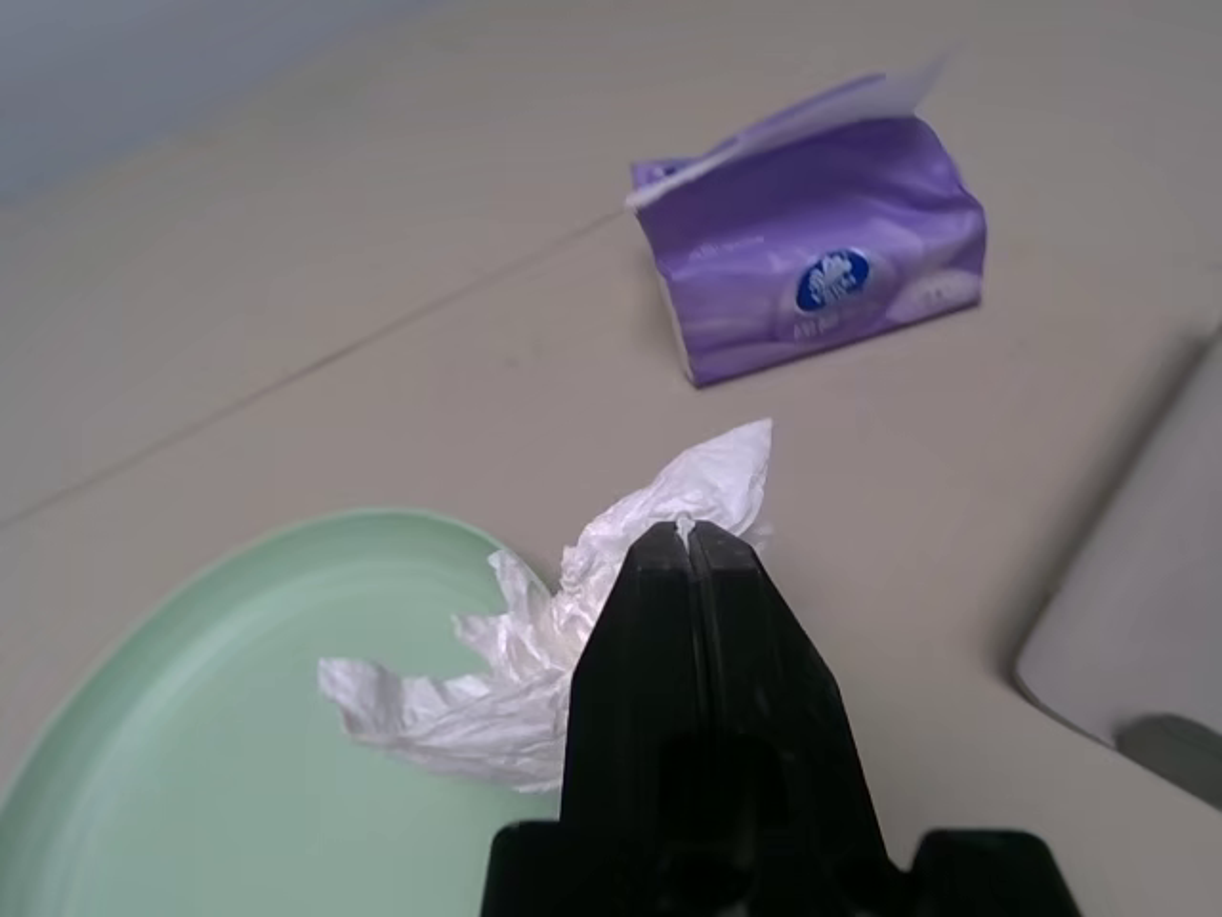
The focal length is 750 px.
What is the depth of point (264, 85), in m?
0.784
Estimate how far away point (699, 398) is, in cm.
30.0
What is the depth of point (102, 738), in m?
0.247
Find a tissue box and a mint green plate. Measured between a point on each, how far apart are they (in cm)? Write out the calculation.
Tissue box: pixel (825, 230), depth ≈ 26.2 cm
Mint green plate: pixel (197, 784), depth ≈ 23.6 cm
Difference in the image plane ≈ 27.8 cm
Depth difference = 26.2 − 23.6 = 2.6 cm
Straight-line distance = √(difference in the image plane² + depth difference²) = √(27.8² + 2.6²) = 27.9 cm
